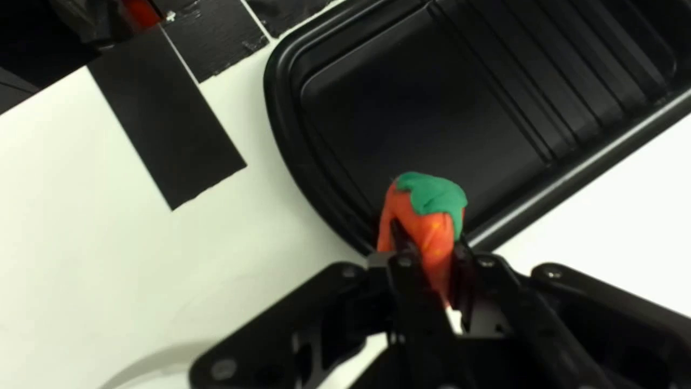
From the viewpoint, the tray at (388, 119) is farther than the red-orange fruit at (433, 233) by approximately 3.4 inches.
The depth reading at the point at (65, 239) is 8.8 inches.
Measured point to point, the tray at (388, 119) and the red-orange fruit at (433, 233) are 4.1 inches apart.
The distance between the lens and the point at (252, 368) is 3.3 inches.
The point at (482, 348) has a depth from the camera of 3.6 inches.
